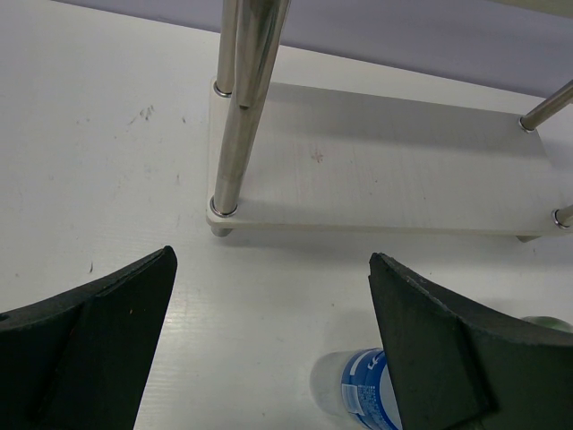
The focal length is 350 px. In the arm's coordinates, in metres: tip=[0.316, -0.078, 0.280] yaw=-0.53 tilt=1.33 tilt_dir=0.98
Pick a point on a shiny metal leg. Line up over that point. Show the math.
Shiny metal leg: at (261, 17)
Going straight down, the gripper lands at: (220, 333)
Error right in the image: about -0.014 m, after correcting for the viewing angle (in raw pixels, the point is right of the landing spot)
Error up in the image: about 0.108 m
Image right, in the arm's axes = (cos(yaw), sin(yaw)) = (cos(-0.53), sin(-0.53)) = (0.863, -0.506)
Image up, in the arm's axes = (-sin(yaw), cos(yaw)) = (0.506, 0.863)
Move = error right * image right + error up * image up = -0.014 * (0.863, -0.506) + 0.108 * (0.506, 0.863) = (0.043, 0.100) m
Target = tip + move = (0.316, -0.078) + (0.043, 0.100) = (0.359, 0.022) m
Distance to move = sqrt(0.043^2 + 0.100^2) = 0.109 m
Lined up to begin with (within 0.02 m)? 0.109 >= 0.02, so no
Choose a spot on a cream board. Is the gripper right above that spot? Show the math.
Cream board: at (343, 160)
Going straight down, the gripper lands at: (220, 333)
Error right in the image: about 0.127 m
Error up in the image: about 0.199 m
Image right, in the arm's axes = (cos(yaw), sin(yaw)) = (cos(-0.53), sin(-0.53)) = (0.863, -0.506)
Image up, in the arm's axes = (-sin(yaw), cos(yaw)) = (0.506, 0.863)
Move = error right * image right + error up * image up = 0.127 * (0.863, -0.506) + 0.199 * (0.506, 0.863) = (0.210, 0.107) m
Target = tip + move = (0.316, -0.078) + (0.210, 0.107) = (0.526, 0.029) m
Distance to move = sqrt(0.210^2 + 0.107^2) = 0.236 m
Lined up (within 0.02 m)? 0.236 >= 0.02, so no
